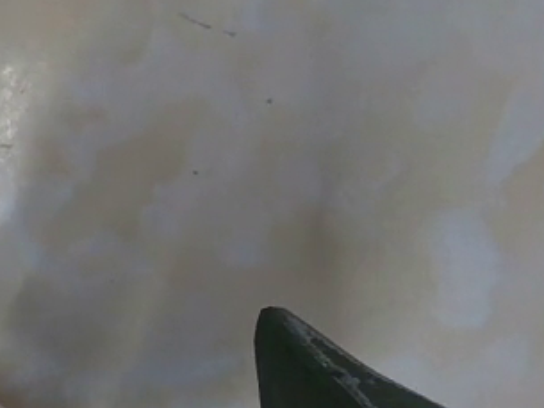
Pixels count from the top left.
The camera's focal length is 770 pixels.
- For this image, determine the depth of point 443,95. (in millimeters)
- It's 164 mm away.
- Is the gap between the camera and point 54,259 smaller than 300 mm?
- Yes
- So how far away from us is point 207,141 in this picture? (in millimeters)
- Point 207,141 sits about 160 mm away.
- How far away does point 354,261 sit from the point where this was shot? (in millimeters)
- Looks like 169 mm.
